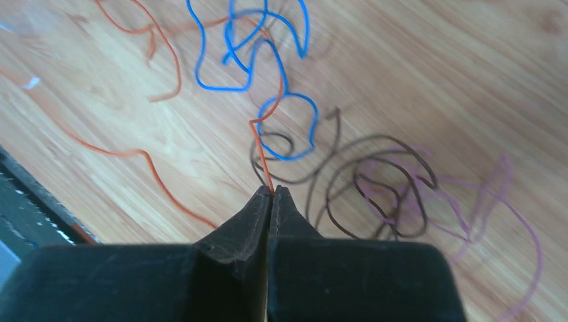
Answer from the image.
**Question:** How far does the camera sit from pixel (71,13)? A rough figure will do. Answer in a sentence.
**Answer:** Pixel (71,13) sits 221 mm from the camera.

**Question:** Estimate the camera's range to pixel (501,17). A rough figure will do. Answer in a sentence.
**Answer:** The camera depth at pixel (501,17) is 128 mm.

**Question:** In terms of depth, which comes first from the camera: pixel (41,117) or pixel (195,148)? Answer in a sentence.
**Answer:** In the comparison between pixel (41,117) and pixel (195,148), the closer to the camera is pixel (195,148).

**Question:** From where this photo was taken, how far away is pixel (347,94)? A rough figure will do. Answer in a sentence.
**Answer:** Pixel (347,94) sits 164 mm from the camera.

**Question:** Tell me the distance from the viewpoint to pixel (86,72). A rough figure will do. Answer in a sentence.
**Answer:** From where the picture was taken, pixel (86,72) is about 236 mm away.

**Question:** How far back from the lens is pixel (131,161)? A rough figure will do. Answer in a sentence.
**Answer:** The distance from the camera to pixel (131,161) is 251 mm.

**Question:** Find the distance between pixel (131,161) and pixel (41,117). A rough figure will do. Answer in a sentence.
**Answer:** The distance separating pixel (131,161) and pixel (41,117) is roughly 116 mm.

